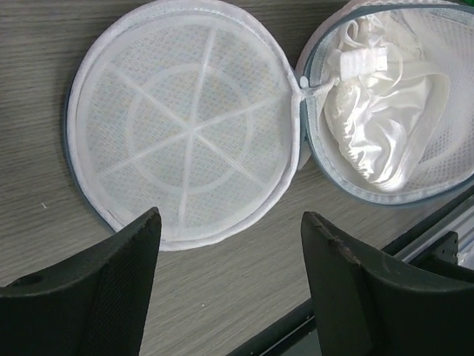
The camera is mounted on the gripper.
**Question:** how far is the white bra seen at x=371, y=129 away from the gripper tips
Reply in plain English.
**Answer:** Distance from the fingertips to the white bra seen at x=371, y=129: 0.202 m.

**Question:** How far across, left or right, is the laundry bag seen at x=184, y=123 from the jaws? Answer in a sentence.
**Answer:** Measured sideways from the fingers, the position of the laundry bag seen at x=184, y=123 is 0.035 m left.

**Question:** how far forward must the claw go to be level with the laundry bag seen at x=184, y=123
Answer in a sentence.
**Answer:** The approach-axis offset between the TCP and the laundry bag seen at x=184, y=123 is 0.096 m.

